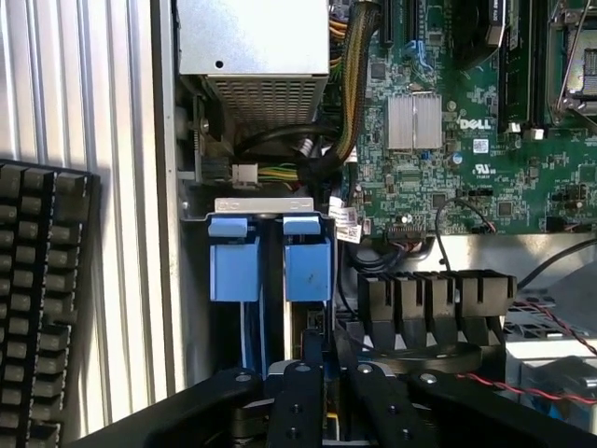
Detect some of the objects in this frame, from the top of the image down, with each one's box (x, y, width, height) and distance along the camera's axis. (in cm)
1. green motherboard: [355, 0, 242, 237], 31.2 cm
2. black memory slot: [529, 0, 20, 127], 29.9 cm
3. silver heat sink: [177, 0, 152, 133], 15.2 cm
4. black memory slot: [380, 0, 16, 49], 29.2 cm
5. black memory slot: [404, 0, 15, 43], 29.7 cm
6. black memory slot: [497, 26, 13, 107], 30.0 cm
7. silver heat sink: [385, 94, 58, 57], 29.7 cm
8. black cable bundle: [234, 124, 104, 33], 22.0 cm
9. black keyboard: [0, 161, 99, 287], 28.4 cm
10. black cable bundle: [346, 162, 12, 45], 25.5 cm
11. black cable bundle: [517, 239, 80, 51], 29.3 cm
12. black cable bundle: [346, 244, 61, 28], 29.8 cm

